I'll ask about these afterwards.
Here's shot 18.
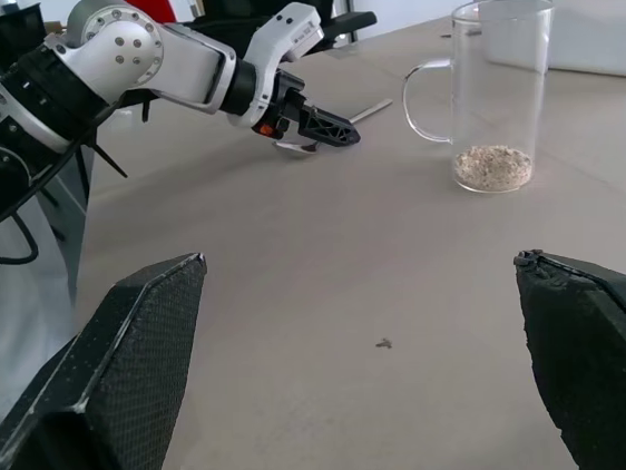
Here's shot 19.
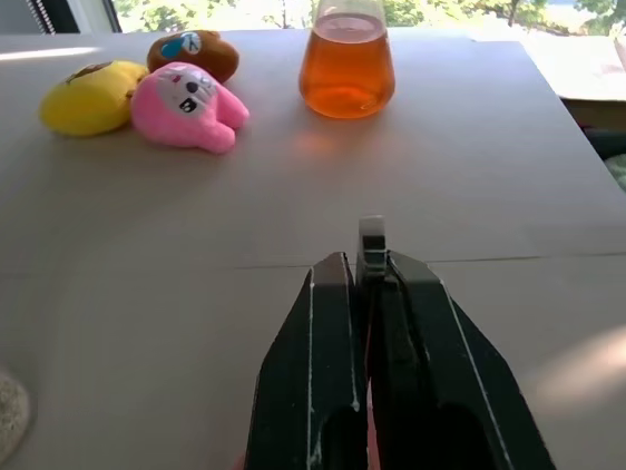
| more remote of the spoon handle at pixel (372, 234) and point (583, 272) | point (583, 272) |
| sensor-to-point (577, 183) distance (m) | 0.368 |
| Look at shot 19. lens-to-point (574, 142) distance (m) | 0.411 |
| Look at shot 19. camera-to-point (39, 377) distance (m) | 0.235 |
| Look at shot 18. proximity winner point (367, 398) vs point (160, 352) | point (160, 352) |
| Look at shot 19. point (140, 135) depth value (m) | 0.427 |
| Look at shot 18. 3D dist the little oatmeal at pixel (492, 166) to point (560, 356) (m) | 0.247 |
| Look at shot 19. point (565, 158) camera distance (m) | 0.393 |
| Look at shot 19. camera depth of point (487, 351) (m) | 0.064 |
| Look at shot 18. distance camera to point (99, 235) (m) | 0.356 |
